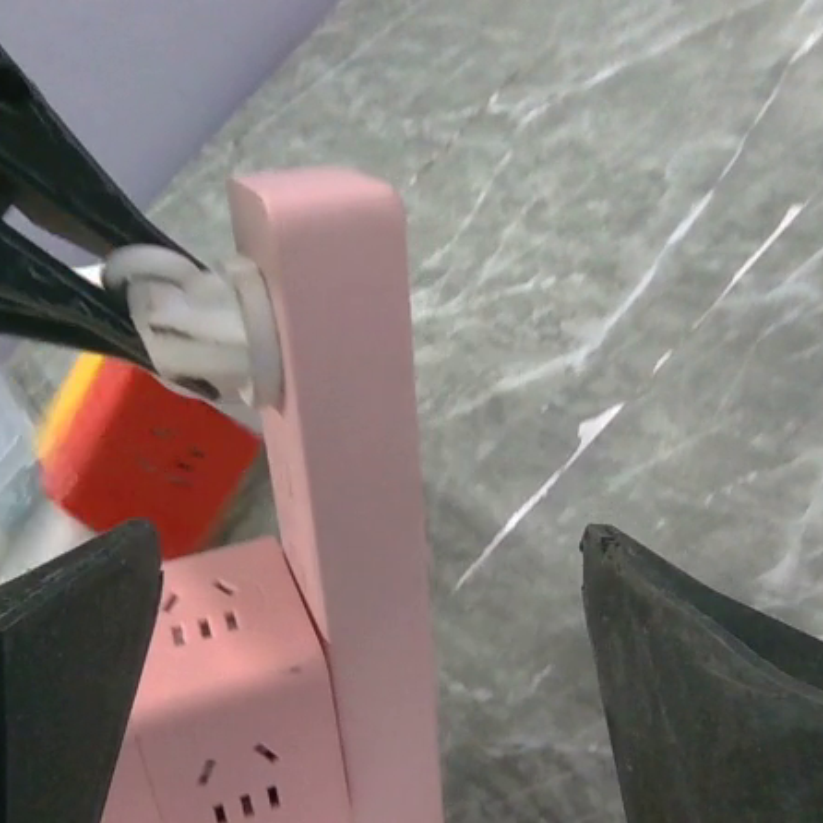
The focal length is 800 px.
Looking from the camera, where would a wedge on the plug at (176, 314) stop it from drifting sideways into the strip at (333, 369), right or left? Right.
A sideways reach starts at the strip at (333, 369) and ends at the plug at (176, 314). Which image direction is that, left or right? Left.
